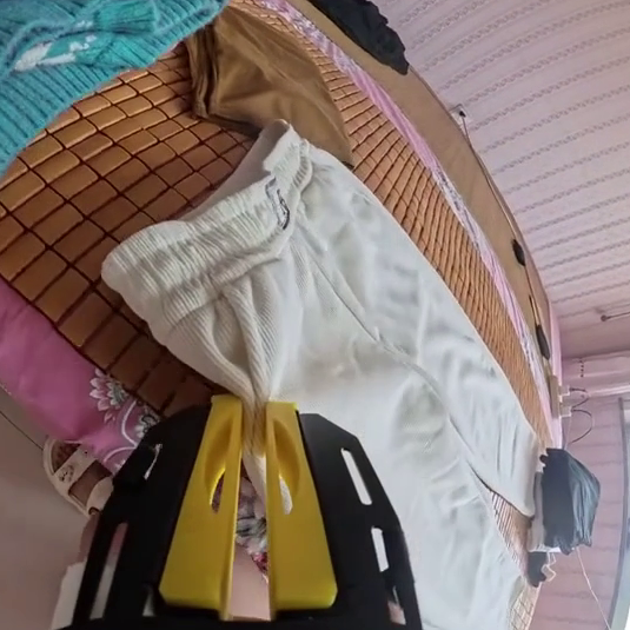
### Give the depth of the spot at column 108, row 441 relative to the camera. Use a full sentence.
Measured from the camera, the spot at column 108, row 441 is 19.9 centimeters away.

### Say the depth of the spot at column 39, row 356. Use a full sentence.
The depth of the spot at column 39, row 356 is 17.9 centimeters.

### How far back from the lens is the spot at column 528, row 521? Use a full sentence.
The depth of the spot at column 528, row 521 is 78.3 centimeters.

### Depth reading at the spot at column 363, row 137? Use a full sentence.
Seen from the camera, the spot at column 363, row 137 lies at a depth of 62.8 centimeters.

### How far is the spot at column 39, row 356 located from the spot at column 528, row 521? Use a full sentence.
The distance of the spot at column 39, row 356 from the spot at column 528, row 521 is about 120.5 centimeters.

### How far does the spot at column 517, row 384 lie from the point of view of this shot? Use a full sentence.
Relative to the camera, the spot at column 517, row 384 sits at a depth of 90.2 centimeters.

### How far does the spot at column 157, row 561 lie from the point of view of this shot? Use a full sentence.
The spot at column 157, row 561 appears at a camera distance of 5.0 centimeters.

### distance from camera to the spot at column 167, row 570? Use a full sentence.
The estimated depth of the spot at column 167, row 570 from the camera is 4.9 centimeters.

